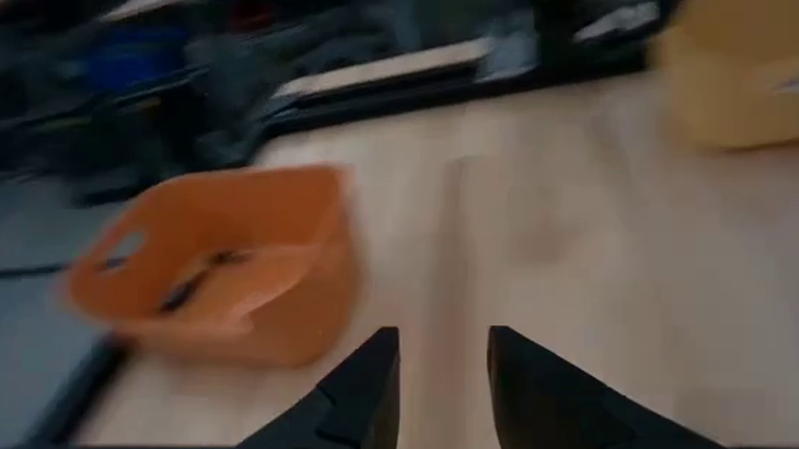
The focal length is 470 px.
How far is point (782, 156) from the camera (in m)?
0.34
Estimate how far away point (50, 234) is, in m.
2.58
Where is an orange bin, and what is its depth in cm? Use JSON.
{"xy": [263, 314], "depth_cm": 27.1}
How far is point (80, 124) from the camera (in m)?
2.44
